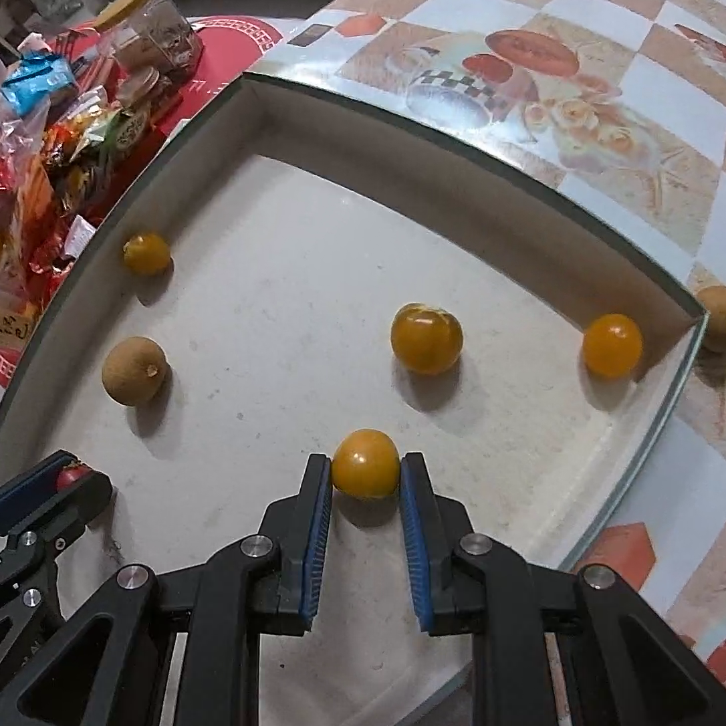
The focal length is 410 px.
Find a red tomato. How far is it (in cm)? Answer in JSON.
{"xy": [73, 470], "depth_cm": 14.4}
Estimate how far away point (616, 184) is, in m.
0.138
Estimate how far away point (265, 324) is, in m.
0.154
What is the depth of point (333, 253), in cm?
15.5
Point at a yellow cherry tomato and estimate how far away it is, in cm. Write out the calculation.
Location: (367, 458)
Edge pixels: (365, 428), (365, 498)
Size in pixels = 498 - 428 = 70 px
Actual size ~ 2.1 cm
Distance = focal length * actual size / size in pixels = 410 * 2.1 / 70 = 12.3 cm
